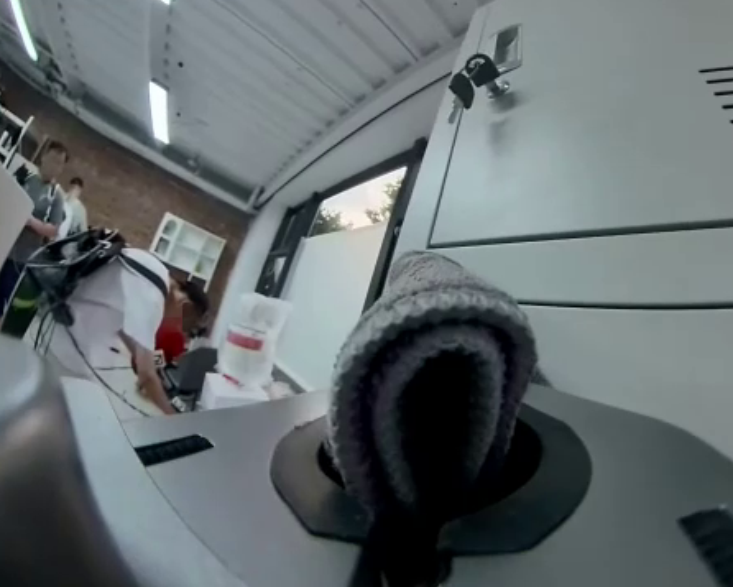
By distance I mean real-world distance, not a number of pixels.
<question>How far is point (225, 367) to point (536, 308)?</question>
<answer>1.46 m</answer>
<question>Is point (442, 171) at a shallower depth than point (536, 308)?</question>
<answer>No</answer>
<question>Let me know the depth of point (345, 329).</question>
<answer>1.63 m</answer>
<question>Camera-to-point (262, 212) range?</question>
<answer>3.82 m</answer>
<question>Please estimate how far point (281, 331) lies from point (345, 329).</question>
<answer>0.42 m</answer>
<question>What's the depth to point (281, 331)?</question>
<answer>1.37 m</answer>
